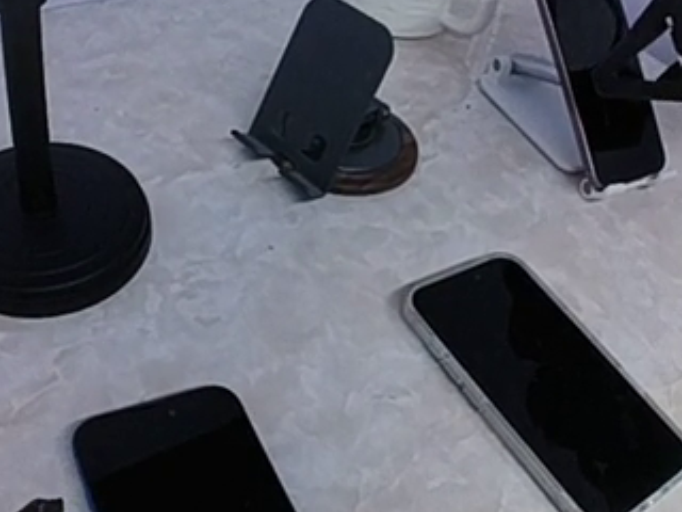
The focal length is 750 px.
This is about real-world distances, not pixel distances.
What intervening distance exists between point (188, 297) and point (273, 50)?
9.43 inches

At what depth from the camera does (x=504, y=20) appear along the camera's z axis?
62.4cm

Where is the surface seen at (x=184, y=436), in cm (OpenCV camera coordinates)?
(-6.2, 7.1, 28.8)

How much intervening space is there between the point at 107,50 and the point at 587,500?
1.340ft

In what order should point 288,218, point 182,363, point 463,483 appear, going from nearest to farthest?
point 463,483 → point 182,363 → point 288,218

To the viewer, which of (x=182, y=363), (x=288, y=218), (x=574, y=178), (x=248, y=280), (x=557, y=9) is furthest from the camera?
(x=574, y=178)

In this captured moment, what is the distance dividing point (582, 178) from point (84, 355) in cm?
32.6

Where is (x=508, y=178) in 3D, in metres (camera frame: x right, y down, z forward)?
(0.104, -0.048, 0.460)

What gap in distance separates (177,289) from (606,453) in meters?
0.210

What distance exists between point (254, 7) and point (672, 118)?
0.344m

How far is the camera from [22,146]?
0.320 metres

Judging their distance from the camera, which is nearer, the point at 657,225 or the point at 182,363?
the point at 182,363

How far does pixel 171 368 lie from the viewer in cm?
32.1

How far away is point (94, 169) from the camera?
1.247ft

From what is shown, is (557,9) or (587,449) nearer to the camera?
(587,449)

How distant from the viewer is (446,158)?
1.520ft

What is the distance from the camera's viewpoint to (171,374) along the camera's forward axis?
0.319 metres

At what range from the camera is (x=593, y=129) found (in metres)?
0.435

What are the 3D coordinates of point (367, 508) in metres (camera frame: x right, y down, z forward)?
(0.010, 0.100, 0.288)

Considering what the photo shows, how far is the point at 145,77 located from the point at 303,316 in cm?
21.6

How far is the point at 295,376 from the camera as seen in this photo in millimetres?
329

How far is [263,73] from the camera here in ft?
1.637

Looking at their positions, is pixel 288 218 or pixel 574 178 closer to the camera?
pixel 288 218
